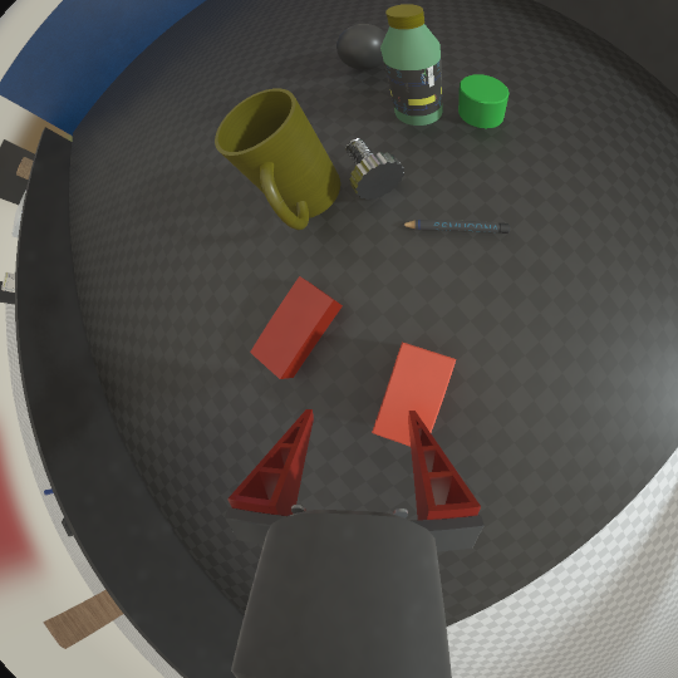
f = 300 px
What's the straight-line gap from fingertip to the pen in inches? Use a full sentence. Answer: Measured from the fingertips, the pen is 6.9 inches away.
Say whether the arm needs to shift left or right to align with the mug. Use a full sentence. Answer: To line up with the mug, the gripper must shift left.
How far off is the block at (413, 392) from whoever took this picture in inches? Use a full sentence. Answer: Relative to the camera, the block at (413, 392) sits at a depth of 7.5 inches.
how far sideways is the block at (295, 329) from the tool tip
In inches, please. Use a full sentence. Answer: I need to move sideways to line up with the block at (295, 329), and the move is 2.2 inches left.
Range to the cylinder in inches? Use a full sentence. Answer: In camera coordinates, the cylinder has a depth of 8.2 inches.
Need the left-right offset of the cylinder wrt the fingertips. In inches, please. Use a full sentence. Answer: The sideways correction needed to align the end effector with the cylinder is 4.3 inches right.
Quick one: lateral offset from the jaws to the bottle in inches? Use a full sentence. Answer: The lateral offset of the bottle from the gripper fingertips is 1.6 inches right.
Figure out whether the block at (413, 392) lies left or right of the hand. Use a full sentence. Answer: Relative to the end effector, the block at (413, 392) falls on the right.
